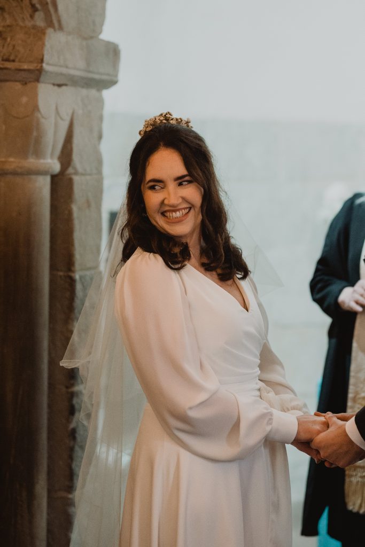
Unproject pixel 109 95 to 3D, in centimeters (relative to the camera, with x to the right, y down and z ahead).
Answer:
(-50, -123, 487)

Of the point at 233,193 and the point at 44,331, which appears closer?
the point at 44,331

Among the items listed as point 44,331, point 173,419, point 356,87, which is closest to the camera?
point 173,419

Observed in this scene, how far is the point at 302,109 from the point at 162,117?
346 centimetres

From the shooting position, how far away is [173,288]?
1.97 meters

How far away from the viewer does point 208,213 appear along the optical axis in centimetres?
218

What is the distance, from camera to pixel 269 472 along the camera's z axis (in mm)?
2195

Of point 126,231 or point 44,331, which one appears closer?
point 126,231

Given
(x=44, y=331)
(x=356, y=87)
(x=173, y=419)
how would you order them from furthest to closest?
1. (x=356, y=87)
2. (x=44, y=331)
3. (x=173, y=419)

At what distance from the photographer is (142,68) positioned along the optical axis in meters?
4.82

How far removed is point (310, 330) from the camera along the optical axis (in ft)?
18.4

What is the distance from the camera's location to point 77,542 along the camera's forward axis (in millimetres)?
2504

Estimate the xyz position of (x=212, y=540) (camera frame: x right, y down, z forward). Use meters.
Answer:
(0.09, 0.76, 1.99)

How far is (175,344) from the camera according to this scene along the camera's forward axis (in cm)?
192

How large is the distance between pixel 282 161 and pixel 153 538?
402cm

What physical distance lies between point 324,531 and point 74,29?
2.68 meters

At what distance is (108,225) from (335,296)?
2.63 metres

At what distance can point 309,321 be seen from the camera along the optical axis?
18.4ft

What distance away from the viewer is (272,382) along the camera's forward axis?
2354mm

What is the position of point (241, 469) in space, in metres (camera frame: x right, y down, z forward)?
(0.18, 0.59, 2.10)

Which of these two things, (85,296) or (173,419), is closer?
(173,419)

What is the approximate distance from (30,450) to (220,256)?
4.34ft

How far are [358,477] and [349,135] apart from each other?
3.29 meters
